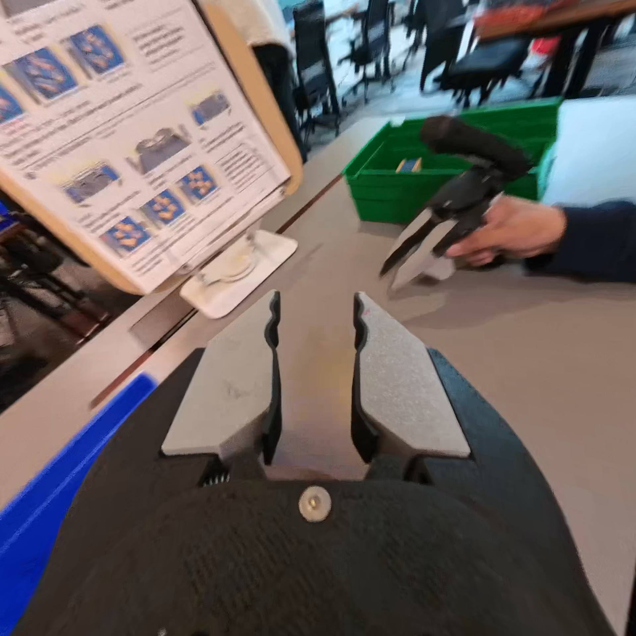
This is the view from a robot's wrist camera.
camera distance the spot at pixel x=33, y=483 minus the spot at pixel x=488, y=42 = -169 cm
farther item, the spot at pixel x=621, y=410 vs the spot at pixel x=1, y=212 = the spot at pixel x=1, y=212
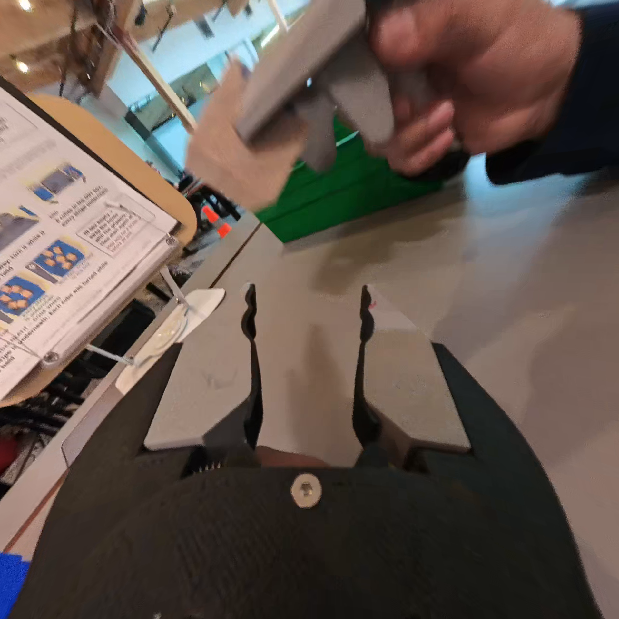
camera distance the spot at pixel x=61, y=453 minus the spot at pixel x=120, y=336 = -128 cm
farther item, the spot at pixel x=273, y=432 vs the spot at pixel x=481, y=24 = the spot at pixel x=273, y=432
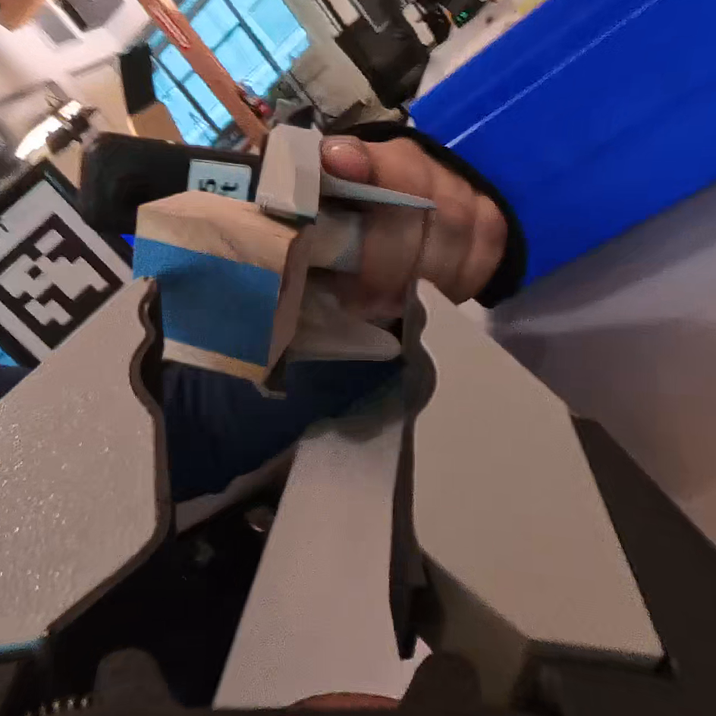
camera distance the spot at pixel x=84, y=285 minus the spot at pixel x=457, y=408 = 79 cm
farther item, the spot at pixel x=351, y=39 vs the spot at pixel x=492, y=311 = the spot at pixel x=351, y=39
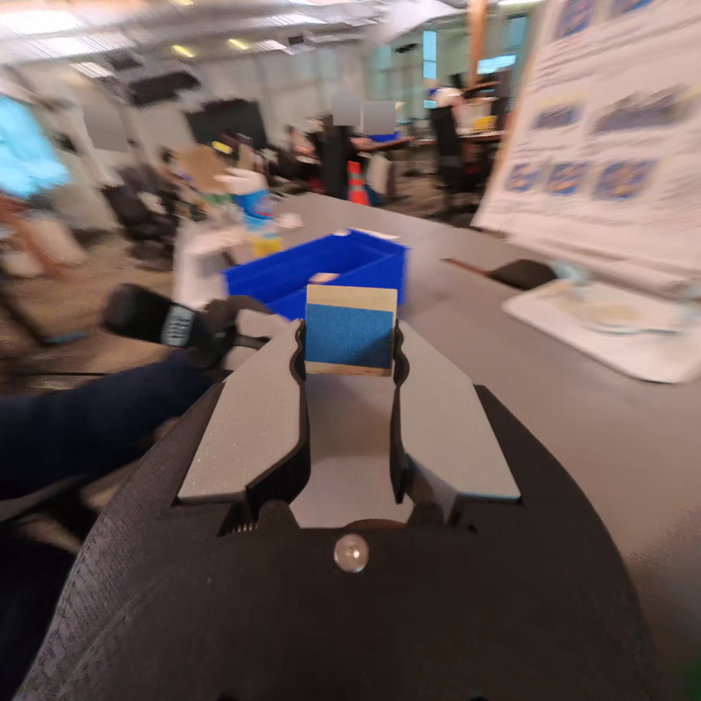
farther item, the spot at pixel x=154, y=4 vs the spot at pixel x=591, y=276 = the spot at pixel x=154, y=4
